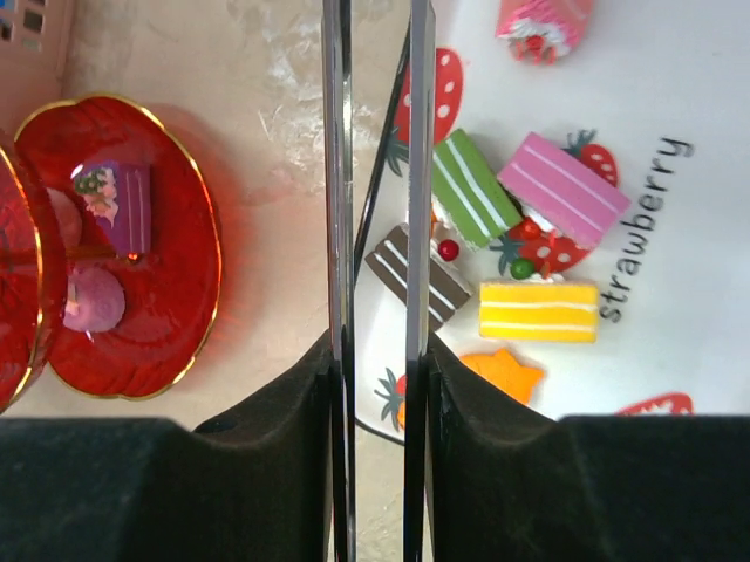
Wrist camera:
**Question:** what's the x/y/z offset of the pink sweet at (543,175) from the fingertips in m? camera axes: x right, y down, z forward
**Answer:** (0.089, -0.077, 0.101)

